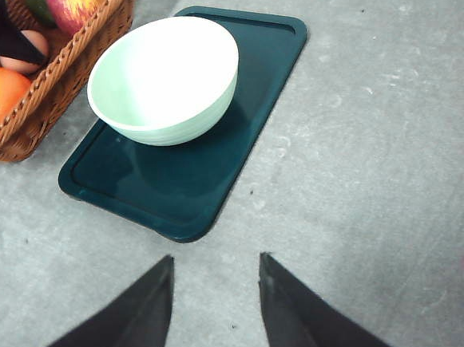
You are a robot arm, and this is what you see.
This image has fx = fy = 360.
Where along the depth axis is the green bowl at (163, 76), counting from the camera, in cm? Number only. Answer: 36.3
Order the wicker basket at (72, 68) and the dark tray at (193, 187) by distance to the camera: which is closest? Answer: dark tray
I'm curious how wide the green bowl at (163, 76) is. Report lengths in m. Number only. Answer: 0.131
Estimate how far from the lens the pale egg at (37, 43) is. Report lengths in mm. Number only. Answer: 404
